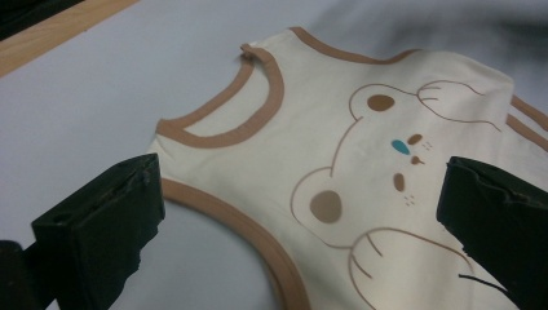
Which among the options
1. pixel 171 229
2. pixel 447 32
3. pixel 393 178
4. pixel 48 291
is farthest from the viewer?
pixel 447 32

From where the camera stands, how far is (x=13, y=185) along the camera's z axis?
7.58 inches

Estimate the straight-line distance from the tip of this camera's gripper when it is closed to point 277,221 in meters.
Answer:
0.07

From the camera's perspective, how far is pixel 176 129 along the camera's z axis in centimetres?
21.9

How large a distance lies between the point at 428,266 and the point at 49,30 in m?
0.45

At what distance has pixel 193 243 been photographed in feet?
0.56

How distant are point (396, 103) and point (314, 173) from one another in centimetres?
10.3

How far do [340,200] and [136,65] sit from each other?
224 millimetres

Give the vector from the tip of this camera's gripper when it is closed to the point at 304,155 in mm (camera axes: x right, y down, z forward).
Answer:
(13, -7, 94)

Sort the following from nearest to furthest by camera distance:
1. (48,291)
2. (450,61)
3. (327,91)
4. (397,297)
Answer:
1. (48,291)
2. (397,297)
3. (327,91)
4. (450,61)

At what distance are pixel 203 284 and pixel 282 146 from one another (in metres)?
0.11

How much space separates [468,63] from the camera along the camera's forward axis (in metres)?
0.27

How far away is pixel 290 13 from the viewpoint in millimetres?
319

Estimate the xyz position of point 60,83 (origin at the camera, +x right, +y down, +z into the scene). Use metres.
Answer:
(-0.192, -0.065, 0.250)

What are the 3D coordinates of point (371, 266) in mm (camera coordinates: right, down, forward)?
(57, 65, 163)

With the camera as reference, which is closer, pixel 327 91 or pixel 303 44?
pixel 327 91

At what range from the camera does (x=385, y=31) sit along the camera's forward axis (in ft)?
0.99

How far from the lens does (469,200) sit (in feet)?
0.25

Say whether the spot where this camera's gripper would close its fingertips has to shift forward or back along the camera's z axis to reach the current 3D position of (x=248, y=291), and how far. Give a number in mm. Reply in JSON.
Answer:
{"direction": "forward", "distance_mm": 42}

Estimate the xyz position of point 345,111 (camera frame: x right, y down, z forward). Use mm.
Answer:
(59, -36, 233)

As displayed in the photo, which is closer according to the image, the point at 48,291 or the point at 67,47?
the point at 48,291

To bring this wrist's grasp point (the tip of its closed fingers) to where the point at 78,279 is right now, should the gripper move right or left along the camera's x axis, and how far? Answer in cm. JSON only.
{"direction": "left", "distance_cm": 5.0}

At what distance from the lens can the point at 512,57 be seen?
28.0 centimetres

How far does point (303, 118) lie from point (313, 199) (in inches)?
2.84

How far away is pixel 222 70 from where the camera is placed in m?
0.26

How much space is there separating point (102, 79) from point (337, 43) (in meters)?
0.23

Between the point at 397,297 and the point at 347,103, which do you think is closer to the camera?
the point at 397,297
